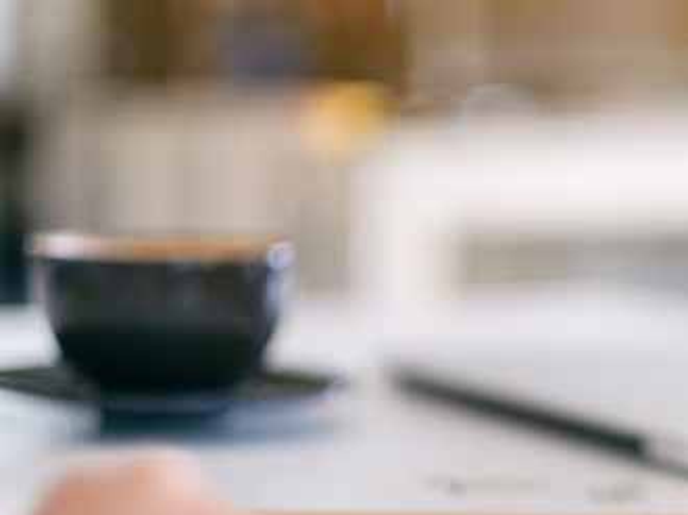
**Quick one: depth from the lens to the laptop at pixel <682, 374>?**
Around 4.3 ft.

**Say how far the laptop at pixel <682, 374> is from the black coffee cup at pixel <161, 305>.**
Around 0.8 ft.

